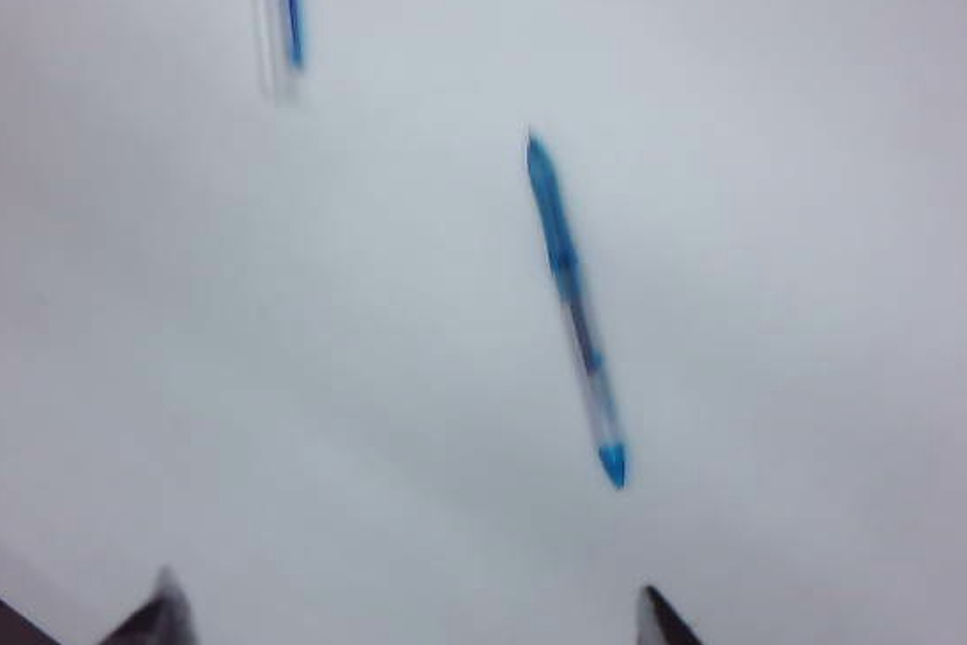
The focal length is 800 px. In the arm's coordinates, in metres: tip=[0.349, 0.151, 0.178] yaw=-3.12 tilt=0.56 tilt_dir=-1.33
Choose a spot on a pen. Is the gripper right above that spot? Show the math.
Pen: at (541, 175)
Going straight down, the gripper lands at: (545, 383)
Gap right in the image: about -0.002 m
Gap up in the image: about 0.081 m
Image right, in the arm's axes = (cos(yaw), sin(yaw)) = (cos(-3.12), sin(-3.12)) = (-1.000, -0.022)
Image up, in the arm's axes = (-sin(yaw), cos(yaw)) = (0.022, -1.000)
Move = gap right * image right + gap up * image up = -0.002 * (-1.000, -0.022) + 0.081 * (0.022, -1.000) = (0.004, -0.081) m
Goal = tip + move = (0.349, 0.151) + (0.004, -0.081) = (0.353, 0.070) m
Distance to move = sqrt(0.004^2 + (-0.081)^2) = 0.081 m
Lined up (within 0.02 m)? 0.081 >= 0.02, so no
